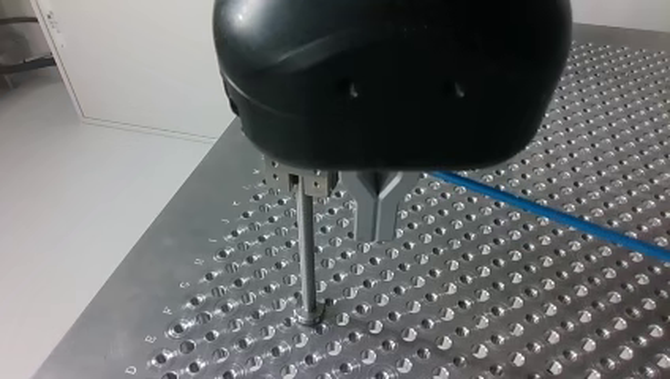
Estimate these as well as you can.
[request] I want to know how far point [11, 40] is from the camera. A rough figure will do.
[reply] ~1713 mm
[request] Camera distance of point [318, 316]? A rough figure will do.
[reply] ~285 mm
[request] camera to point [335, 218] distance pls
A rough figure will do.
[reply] ~353 mm
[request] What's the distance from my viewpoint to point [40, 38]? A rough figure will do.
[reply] ~1689 mm
